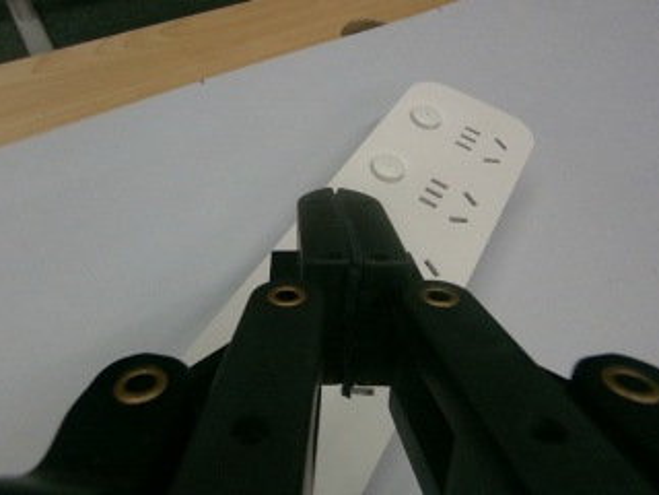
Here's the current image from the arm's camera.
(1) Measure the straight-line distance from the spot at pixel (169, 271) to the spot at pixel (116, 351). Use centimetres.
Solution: ~3.9 centimetres
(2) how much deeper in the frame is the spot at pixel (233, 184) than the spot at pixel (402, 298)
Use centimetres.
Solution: ~13.8 centimetres
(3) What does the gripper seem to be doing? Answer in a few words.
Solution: Reaching over a white object
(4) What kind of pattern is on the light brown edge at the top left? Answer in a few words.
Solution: Wood grain
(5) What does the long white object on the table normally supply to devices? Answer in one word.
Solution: Electricity
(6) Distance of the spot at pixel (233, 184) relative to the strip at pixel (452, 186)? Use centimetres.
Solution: ~10.2 centimetres
